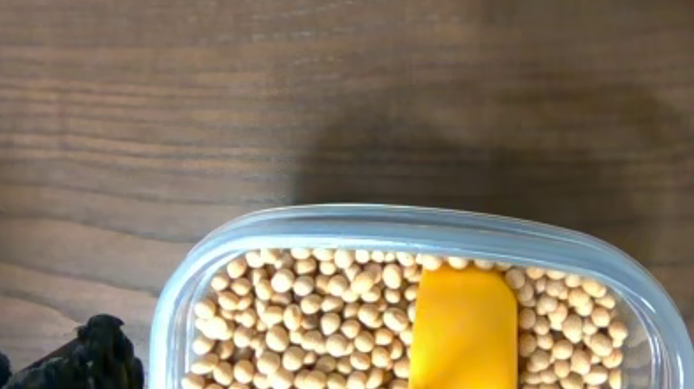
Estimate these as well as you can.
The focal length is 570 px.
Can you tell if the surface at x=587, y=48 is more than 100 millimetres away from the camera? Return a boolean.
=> true
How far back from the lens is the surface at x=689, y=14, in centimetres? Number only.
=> 19.9
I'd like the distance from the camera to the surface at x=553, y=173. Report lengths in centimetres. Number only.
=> 21.9
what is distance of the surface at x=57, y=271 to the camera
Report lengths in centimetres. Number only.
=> 27.1
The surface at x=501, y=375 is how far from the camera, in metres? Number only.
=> 0.168
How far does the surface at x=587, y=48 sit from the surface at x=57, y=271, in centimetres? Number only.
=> 24.7
